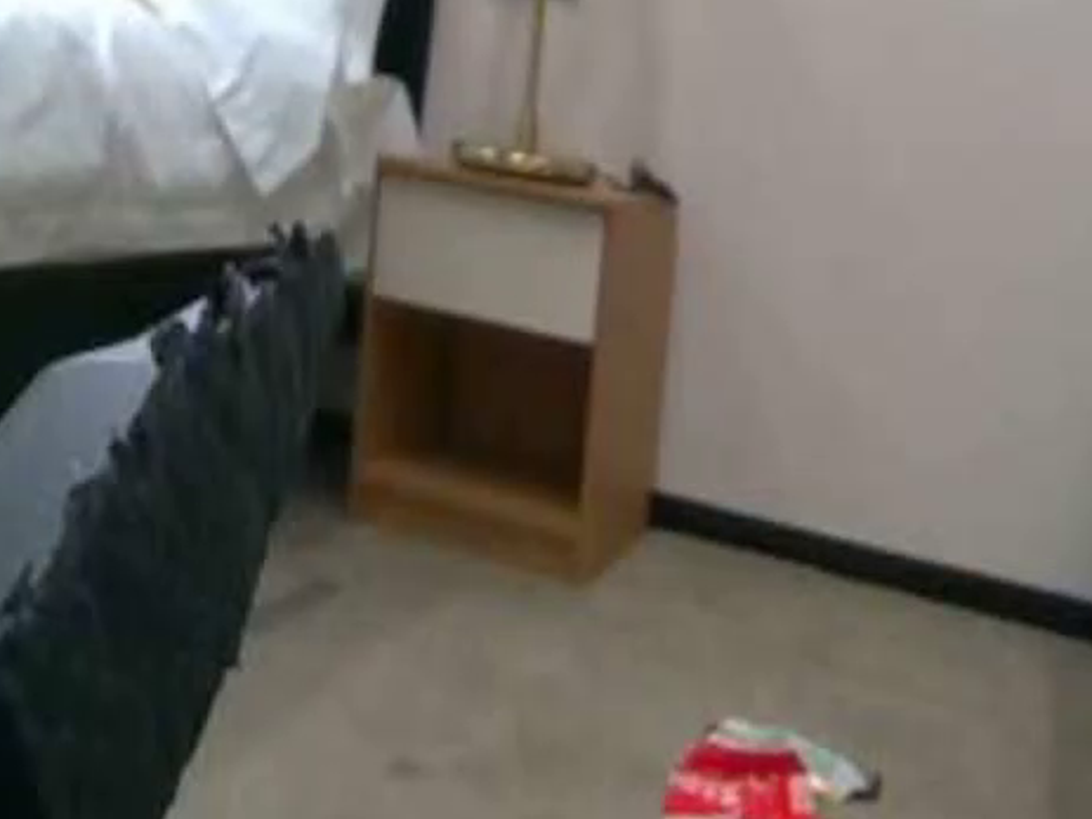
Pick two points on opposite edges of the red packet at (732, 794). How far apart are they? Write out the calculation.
Actual size: about 15.9 cm
Edge pixels: (668, 785), (817, 807)
Size in pixels = sqrt((817 - 668)^2 + (807 - 785)^2) = 151 px
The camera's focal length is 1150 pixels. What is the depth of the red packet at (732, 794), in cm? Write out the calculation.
Distance = focal length * actual size / size in pixels = 1150 * 15.9 / 151 = 121.1 cm
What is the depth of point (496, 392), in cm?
203.3
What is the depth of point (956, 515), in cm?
191.1
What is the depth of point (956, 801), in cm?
133.9
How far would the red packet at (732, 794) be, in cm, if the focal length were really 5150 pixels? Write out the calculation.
Distance = focal length * actual size / size in pixels = 5150 * 15.9 / 151 = 542.3 cm
